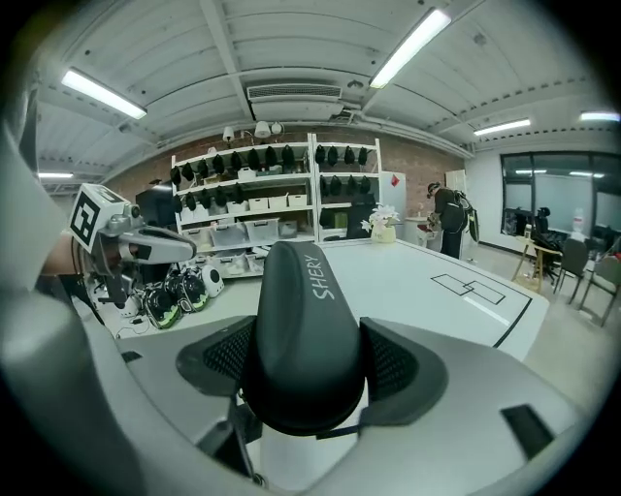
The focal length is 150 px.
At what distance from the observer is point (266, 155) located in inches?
64.47

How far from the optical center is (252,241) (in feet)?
6.316

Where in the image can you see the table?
(437, 282)

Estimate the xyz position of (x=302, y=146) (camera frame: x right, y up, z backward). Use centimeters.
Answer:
(-10.4, 133.4, -175.3)

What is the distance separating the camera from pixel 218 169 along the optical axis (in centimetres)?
158.3

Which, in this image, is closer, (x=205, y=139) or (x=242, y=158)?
(x=242, y=158)

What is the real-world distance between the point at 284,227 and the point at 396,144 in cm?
302.2

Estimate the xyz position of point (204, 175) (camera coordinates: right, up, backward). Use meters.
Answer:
(-1.386, 0.917, -1.570)

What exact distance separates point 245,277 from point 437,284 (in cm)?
243.2

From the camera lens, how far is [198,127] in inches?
73.28

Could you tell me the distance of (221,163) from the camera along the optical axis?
1581 mm

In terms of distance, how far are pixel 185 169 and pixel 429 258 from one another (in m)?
2.557

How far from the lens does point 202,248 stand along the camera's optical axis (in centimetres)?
177.0

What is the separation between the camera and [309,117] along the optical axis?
2.019 metres

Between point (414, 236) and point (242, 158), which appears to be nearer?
point (242, 158)

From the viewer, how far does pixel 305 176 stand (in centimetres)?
180.3

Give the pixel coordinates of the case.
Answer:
[303, 321]

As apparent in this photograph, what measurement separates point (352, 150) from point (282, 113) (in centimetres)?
127.3

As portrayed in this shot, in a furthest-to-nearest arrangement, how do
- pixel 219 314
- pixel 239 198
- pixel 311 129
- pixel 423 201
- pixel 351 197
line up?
pixel 423 201
pixel 311 129
pixel 351 197
pixel 239 198
pixel 219 314
